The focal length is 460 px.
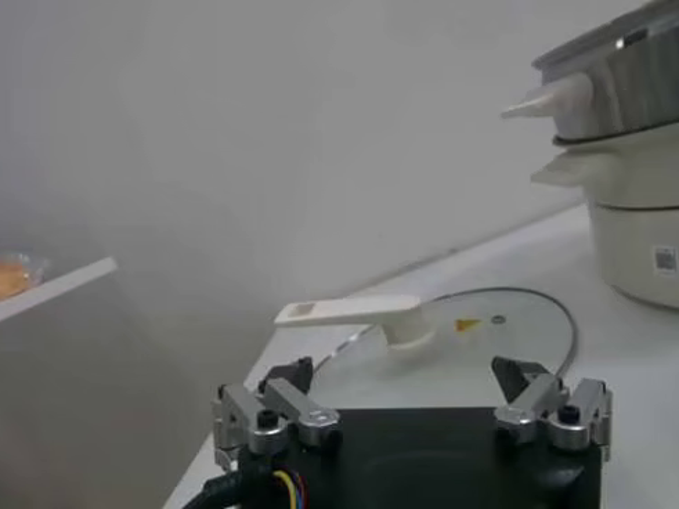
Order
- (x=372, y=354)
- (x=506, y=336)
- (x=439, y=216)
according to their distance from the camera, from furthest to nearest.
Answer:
(x=439, y=216)
(x=372, y=354)
(x=506, y=336)

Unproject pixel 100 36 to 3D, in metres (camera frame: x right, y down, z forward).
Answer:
(-0.377, -0.344, 0.756)

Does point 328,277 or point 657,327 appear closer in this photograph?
point 657,327

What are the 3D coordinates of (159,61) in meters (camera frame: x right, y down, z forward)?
(-0.284, -0.306, 0.752)

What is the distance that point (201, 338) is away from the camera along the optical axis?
88.0 cm

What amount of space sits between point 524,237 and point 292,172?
0.384 m

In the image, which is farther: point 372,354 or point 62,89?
point 62,89

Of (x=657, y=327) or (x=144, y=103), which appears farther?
(x=144, y=103)

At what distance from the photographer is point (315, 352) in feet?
1.970

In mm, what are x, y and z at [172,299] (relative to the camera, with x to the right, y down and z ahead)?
(-307, 83, 867)

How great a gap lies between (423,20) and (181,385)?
2.567 ft

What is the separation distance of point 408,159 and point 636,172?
0.448 meters

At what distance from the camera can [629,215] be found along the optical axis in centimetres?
32.1

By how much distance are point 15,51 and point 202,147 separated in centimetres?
33.3

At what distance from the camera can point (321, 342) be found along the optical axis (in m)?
0.627

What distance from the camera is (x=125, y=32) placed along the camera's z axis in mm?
747

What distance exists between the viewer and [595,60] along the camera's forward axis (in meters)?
0.300

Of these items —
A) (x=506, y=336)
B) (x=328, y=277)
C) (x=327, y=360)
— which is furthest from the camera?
(x=328, y=277)

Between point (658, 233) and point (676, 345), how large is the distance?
7.9 centimetres

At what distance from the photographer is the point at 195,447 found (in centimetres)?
95.4

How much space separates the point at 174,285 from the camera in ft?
2.815

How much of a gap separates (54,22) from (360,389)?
753mm

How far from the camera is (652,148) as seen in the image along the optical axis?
284mm
